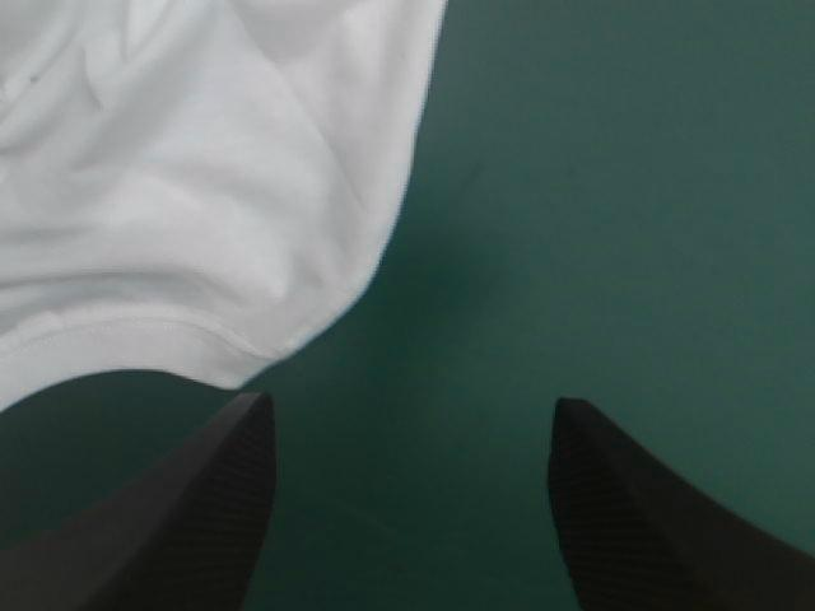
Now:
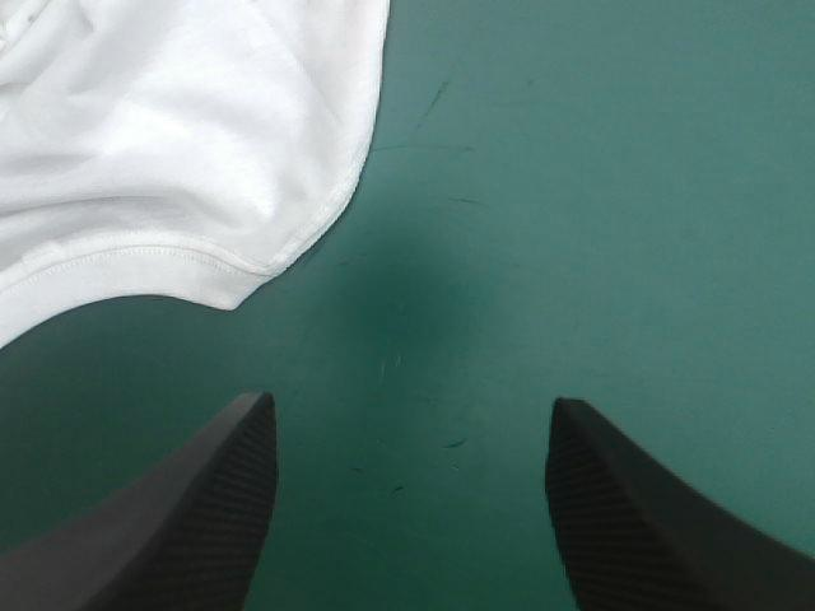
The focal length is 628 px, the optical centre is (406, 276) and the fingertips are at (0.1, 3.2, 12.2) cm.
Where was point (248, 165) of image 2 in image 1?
[262, 243]
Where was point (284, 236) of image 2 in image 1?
[296, 321]
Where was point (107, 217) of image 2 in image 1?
[109, 288]
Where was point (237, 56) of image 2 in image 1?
[256, 129]
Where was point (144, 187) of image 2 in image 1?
[148, 263]
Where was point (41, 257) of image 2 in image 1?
[37, 327]
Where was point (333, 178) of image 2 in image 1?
[351, 264]
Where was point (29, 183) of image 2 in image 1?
[28, 256]
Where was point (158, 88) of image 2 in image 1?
[169, 158]
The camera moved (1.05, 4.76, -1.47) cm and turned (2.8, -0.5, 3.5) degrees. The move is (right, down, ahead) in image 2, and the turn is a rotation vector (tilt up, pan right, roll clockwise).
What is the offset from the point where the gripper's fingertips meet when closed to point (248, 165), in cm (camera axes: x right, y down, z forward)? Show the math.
In image 1: (262, 243)
Lens distortion: small
With the camera's turn undone = (262, 243) rotated by (-2.8, 0.5, -3.5) degrees = (267, 282)
Shift in y = 282 − 165 = 117 px
Pixels from centre = 282 − 276 = 6 px
Depth = (focal length × move down − pixels from centre × move ahead) ÷ shift = (628 × 4.76 − 6 × (-1.47)) ÷ 117 = (2989.28 − (-8.82)) ÷ 117 = 2998.1 ÷ 117 = 25.6 cm
Right of the camera = (x − centre x) × depth ÷ focal length = (248 − 406) × 25.6 ÷ 628 = -6.4 cm
Down from the camera = (y − centre y) × depth ÷ focal length = (165 − 276) × 25.6 ÷ 628 = -4.5 cm
From the fingertips = (right, down, depth) − fingertips = (-6.4, -4.5, 25.6) − (0.1, 3.2, 12.2) = (-6.5, -7.7, 13.4) cm
Between the fingers? no
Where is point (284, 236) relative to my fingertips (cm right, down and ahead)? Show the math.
In image 1: (296, 321)
Lens distortion: small
With the camera's turn undone = (296, 321) rotated by (-2.8, 0.5, -3.5) degrees = (305, 358)
Shift in y = 358 − 236 = 122 px
Pixels from centre = 358 − 276 = 82 px
Depth = (focal length × move down − pixels from centre × move ahead) ÷ shift = (628 × 4.76 − 82 × (-1.47)) ÷ 122 = (2989.28 − (-120.54)) ÷ 122 = 3109.82 ÷ 122 = 25.5 cm
Right of the camera = (x − centre x) × depth ÷ focal length = (284 − 406) × 25.5 ÷ 628 = -5.0 cm
Down from the camera = (y − centre y) × depth ÷ focal length = (236 − 276) × 25.5 ÷ 628 = -1.6 cm
From the fingertips = (right, down, depth) − fingertips = (-5.0, -1.6, 25.5) − (0.1, 3.2, 12.2) = (-5.1, -4.8, 13.3) cm
Between the fingers? no
